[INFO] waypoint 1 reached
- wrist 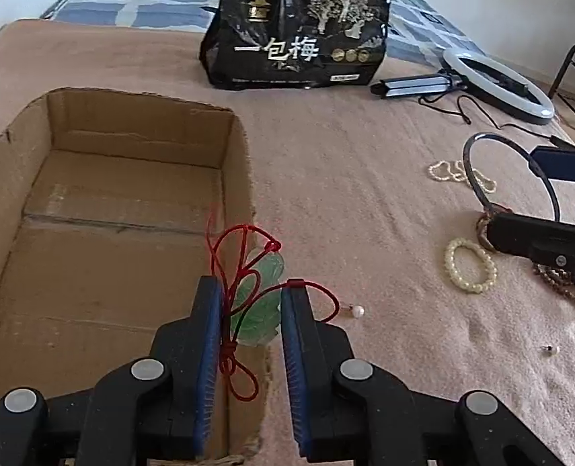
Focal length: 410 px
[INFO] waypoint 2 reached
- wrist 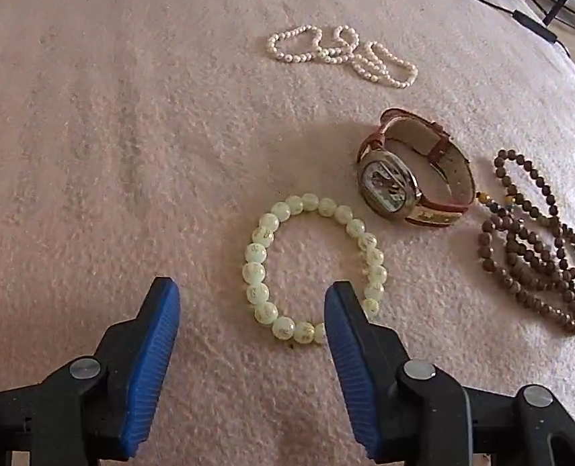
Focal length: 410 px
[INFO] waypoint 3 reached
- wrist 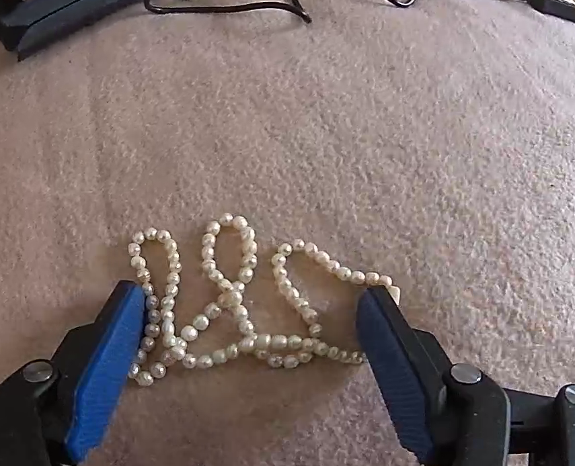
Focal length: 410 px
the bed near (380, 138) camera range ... 16 cm
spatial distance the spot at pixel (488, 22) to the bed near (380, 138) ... 15 cm
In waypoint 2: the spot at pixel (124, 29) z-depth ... 19 cm
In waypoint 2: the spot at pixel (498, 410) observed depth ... 8 cm
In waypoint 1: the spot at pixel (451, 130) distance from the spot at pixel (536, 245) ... 42 cm
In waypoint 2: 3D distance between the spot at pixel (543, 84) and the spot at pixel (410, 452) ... 37 cm
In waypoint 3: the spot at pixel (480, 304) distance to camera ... 13 cm
